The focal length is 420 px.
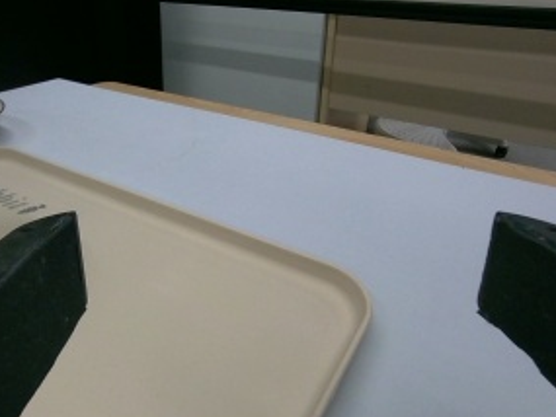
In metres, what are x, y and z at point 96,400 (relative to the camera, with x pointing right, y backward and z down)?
(-0.077, -0.173, 0.081)

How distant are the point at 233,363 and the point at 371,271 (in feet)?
0.357

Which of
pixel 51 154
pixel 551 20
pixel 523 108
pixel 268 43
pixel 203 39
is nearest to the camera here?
pixel 51 154

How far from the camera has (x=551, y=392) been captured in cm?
19.8

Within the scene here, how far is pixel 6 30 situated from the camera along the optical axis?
3.418ft

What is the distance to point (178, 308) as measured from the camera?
225mm

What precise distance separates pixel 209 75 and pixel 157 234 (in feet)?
4.798

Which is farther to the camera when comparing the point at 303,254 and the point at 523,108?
the point at 523,108

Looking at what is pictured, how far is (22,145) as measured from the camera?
0.410 m

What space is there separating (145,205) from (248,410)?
0.576 feet

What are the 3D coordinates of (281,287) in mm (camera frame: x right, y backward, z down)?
(2, -245, 45)

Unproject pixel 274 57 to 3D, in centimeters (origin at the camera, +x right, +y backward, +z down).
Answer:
(-1.6, -147.2, -52.8)

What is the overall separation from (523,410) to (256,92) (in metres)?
1.484

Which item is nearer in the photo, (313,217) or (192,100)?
(313,217)

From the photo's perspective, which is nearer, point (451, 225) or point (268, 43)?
point (451, 225)

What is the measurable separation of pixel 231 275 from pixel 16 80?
117.6cm

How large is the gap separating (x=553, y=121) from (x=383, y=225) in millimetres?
1143

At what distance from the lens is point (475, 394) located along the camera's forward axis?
0.194 m

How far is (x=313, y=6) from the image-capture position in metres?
1.085

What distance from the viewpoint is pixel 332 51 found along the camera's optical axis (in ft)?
4.617

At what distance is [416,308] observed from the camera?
0.784 feet

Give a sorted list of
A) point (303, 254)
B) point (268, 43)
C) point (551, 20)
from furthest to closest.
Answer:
point (268, 43) > point (551, 20) > point (303, 254)

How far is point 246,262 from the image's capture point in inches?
10.36
